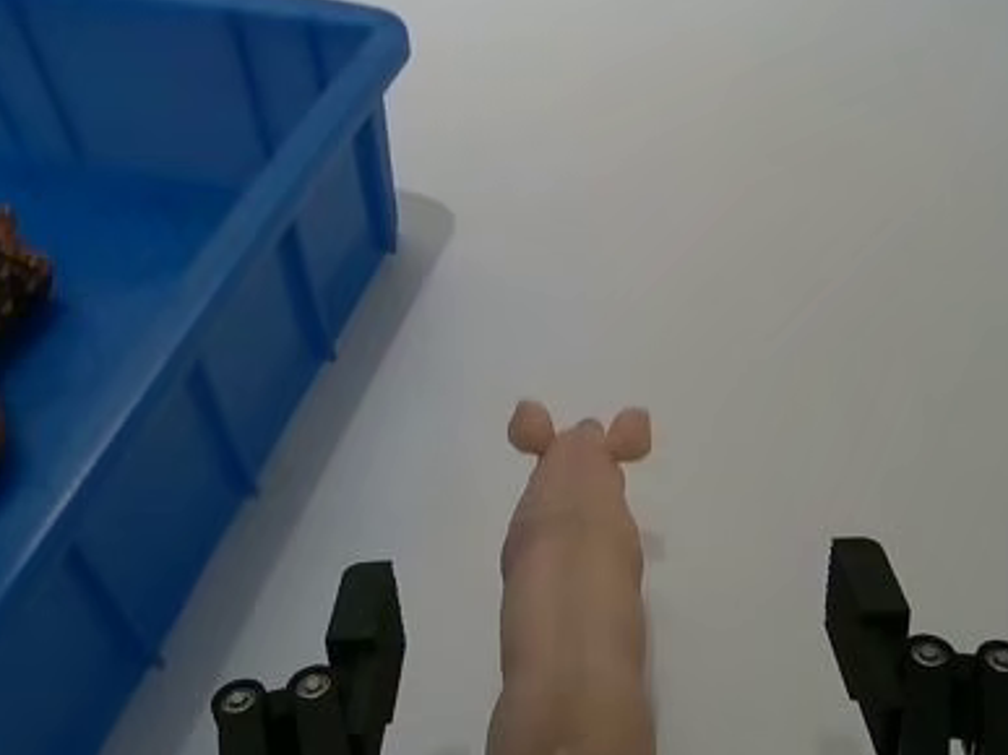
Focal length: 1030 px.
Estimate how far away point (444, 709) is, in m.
0.227
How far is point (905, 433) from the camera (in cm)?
28.2
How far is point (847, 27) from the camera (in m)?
0.420
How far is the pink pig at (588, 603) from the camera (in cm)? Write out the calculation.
Real size: about 2.7 cm
Endpoints: (501, 605), (647, 603)
Size in pixels = sqrt((647 - 501)^2 + (605 - 603)^2) = 146 px
Depth = focal length * real size / size in pixels = 1030 * 2.7 / 146 = 19.0 cm
